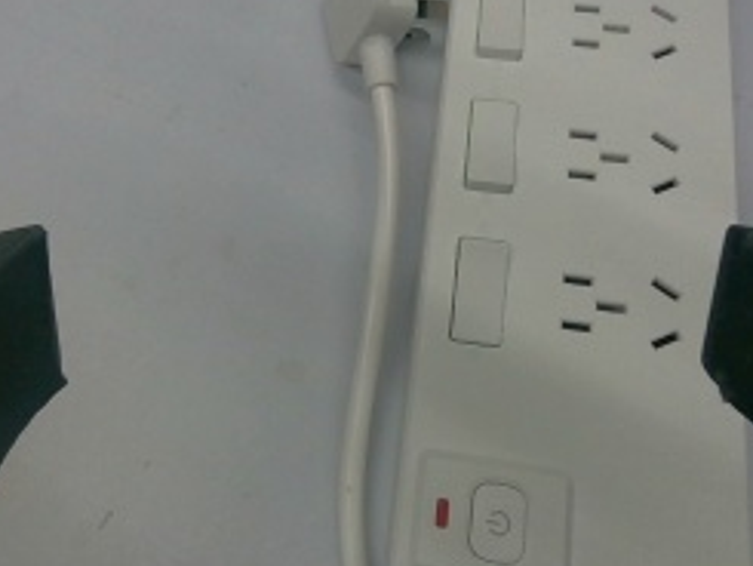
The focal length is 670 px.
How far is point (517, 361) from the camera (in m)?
0.174
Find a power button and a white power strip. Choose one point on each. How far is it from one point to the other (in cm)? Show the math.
Power button: at (499, 502), depth ≈ 16.2 cm
White power strip: at (573, 466), depth ≈ 16.5 cm
Offset across the image ≈ 2.1 cm
Depth offset = 16.5 - 16.2 = 0.3 cm
Straight-line distance = sqrt(offset across the image^2 + depth offset^2) = sqrt(2.1^2 + 0.3^2) = 2.1 cm
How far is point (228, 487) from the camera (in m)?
0.194
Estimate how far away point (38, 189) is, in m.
0.231
